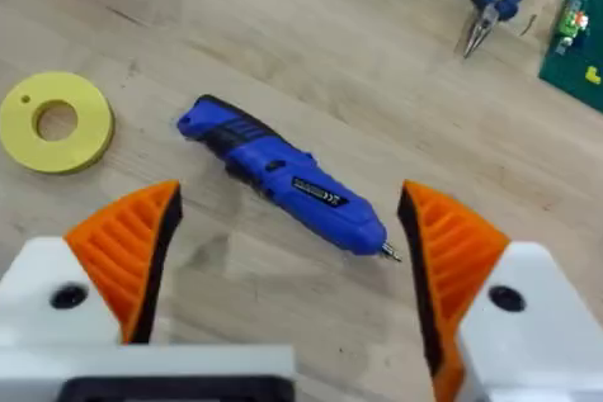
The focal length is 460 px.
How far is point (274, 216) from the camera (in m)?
0.421
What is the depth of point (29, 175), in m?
0.392
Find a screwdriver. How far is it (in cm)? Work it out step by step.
Position in the image: (283, 180)
Edges: (276, 205), (311, 155)
Size in pixels = √((311 - 276)² + (205 - 155)²) = 61 px
Physical size ≈ 5.3 cm
Depth = focal length · physical size / size in pixels = 460 · 5.3 / 61 = 40.0 cm
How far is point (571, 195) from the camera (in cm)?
48.0
